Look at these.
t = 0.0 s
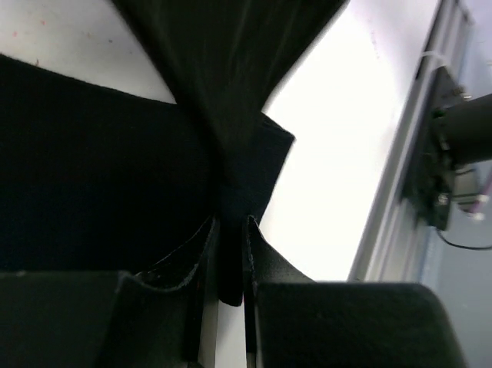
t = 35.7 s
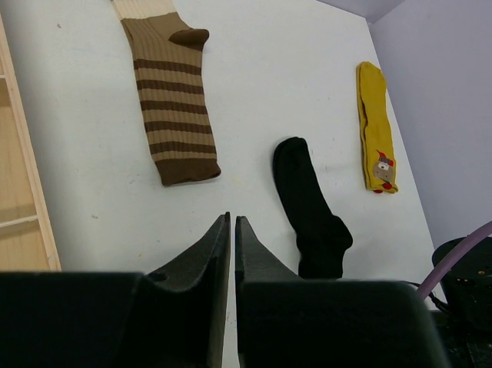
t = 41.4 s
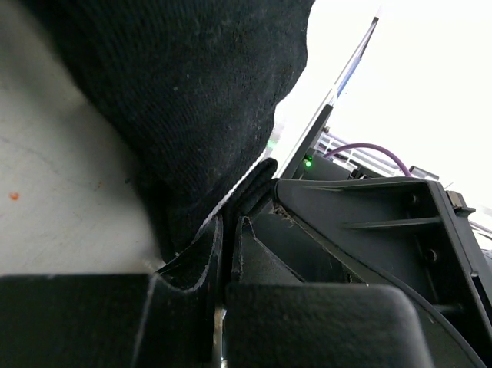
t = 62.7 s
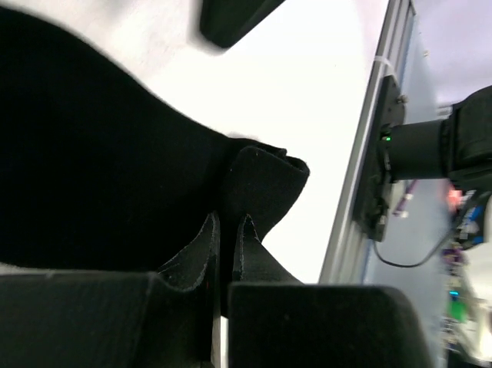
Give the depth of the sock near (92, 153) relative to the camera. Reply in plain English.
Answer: About 12.0 cm.
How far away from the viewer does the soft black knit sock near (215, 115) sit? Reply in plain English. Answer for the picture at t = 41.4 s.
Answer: 9.3 cm.
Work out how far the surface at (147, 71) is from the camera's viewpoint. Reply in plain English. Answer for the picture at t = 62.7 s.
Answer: Around 14.1 cm.
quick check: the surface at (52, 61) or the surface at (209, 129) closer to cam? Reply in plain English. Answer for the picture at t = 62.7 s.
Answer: The surface at (52, 61), I think.
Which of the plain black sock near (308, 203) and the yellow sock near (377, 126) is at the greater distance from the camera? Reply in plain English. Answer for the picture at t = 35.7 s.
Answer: The yellow sock is further.
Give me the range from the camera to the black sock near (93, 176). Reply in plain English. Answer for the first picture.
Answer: Looks like 12.7 cm.
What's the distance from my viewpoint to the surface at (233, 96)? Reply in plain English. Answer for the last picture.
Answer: Estimated at 18.4 cm.
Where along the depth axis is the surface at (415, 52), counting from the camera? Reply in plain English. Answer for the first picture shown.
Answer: 34.9 cm or so.
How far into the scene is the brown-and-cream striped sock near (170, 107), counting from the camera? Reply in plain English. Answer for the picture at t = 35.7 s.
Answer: Somewhere near 33.8 cm.
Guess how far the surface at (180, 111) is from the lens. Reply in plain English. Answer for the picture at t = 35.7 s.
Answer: It's 34.2 cm away.
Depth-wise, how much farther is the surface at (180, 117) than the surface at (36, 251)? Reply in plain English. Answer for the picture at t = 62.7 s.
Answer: 4.3 cm more distance.
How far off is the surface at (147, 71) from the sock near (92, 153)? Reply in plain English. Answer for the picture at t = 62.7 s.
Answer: About 4.9 cm.
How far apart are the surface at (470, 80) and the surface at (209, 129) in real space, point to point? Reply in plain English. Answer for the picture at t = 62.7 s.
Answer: roughly 60.3 cm
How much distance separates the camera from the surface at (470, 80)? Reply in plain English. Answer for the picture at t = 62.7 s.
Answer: Roughly 54.8 cm.
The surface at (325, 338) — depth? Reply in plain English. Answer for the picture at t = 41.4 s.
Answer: 2.9 cm from the camera.
